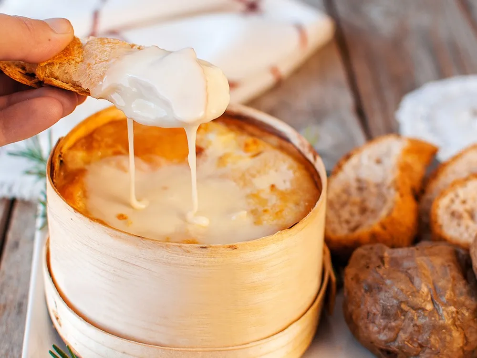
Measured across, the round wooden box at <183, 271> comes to 10 centimetres.
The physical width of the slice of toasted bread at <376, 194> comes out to 5 centimetres.
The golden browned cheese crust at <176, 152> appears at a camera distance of 40 centimetres.
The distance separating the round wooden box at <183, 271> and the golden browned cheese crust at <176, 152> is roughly 7 centimetres.
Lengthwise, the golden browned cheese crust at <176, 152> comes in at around 11 centimetres.
